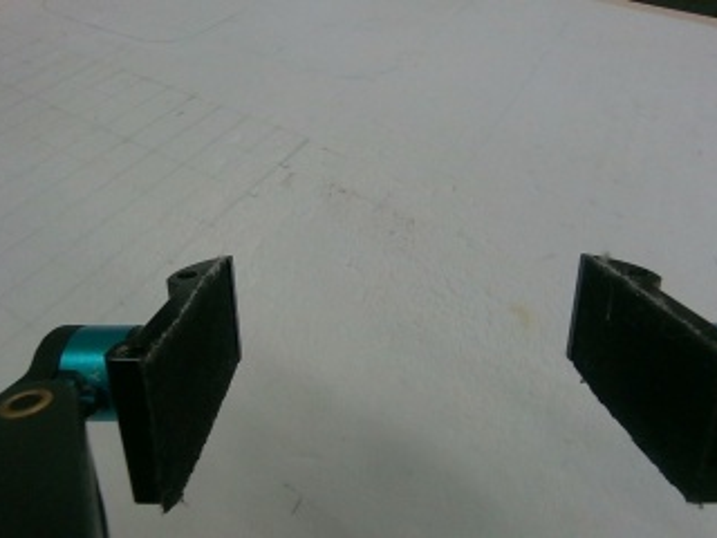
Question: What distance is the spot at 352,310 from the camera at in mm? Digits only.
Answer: 175

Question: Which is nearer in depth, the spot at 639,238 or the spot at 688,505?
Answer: spot at 688,505

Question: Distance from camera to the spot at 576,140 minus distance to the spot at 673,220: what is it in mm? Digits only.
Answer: 37

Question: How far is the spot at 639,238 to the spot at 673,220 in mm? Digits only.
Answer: 22

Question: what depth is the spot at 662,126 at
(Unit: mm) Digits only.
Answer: 255

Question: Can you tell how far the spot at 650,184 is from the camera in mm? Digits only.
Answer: 224

